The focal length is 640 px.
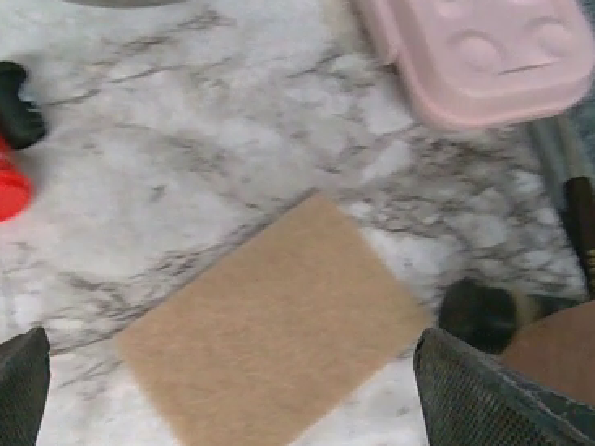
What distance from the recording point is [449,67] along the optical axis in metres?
0.36

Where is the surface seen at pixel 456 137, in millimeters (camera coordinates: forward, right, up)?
(419, 100, 54)

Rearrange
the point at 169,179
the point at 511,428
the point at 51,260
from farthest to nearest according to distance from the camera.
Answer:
the point at 169,179, the point at 51,260, the point at 511,428

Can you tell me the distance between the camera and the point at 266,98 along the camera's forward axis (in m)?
0.41

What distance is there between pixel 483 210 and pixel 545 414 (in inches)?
12.56

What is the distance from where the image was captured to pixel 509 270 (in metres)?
0.39

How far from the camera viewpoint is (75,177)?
362 mm

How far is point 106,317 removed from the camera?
1.097ft

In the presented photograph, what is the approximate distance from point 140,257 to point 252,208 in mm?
71

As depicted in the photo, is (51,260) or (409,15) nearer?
(51,260)

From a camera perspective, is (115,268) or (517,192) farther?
(517,192)

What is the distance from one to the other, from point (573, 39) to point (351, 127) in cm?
13.2

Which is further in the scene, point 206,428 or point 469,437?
point 206,428

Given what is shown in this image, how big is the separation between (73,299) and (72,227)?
0.04 meters

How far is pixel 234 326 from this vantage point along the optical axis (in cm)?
33.8

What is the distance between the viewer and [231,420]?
32.0cm

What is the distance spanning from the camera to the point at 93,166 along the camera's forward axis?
36.6cm

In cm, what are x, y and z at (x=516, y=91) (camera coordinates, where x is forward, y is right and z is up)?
(36.4, 11.8, 7.1)

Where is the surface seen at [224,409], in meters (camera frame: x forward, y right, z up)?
(0.321, -0.038, -0.096)

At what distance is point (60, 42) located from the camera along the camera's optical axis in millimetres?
394

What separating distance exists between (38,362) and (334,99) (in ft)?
1.02

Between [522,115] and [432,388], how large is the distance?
27.8 centimetres

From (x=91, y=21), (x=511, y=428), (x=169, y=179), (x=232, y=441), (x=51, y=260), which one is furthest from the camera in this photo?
(x=91, y=21)
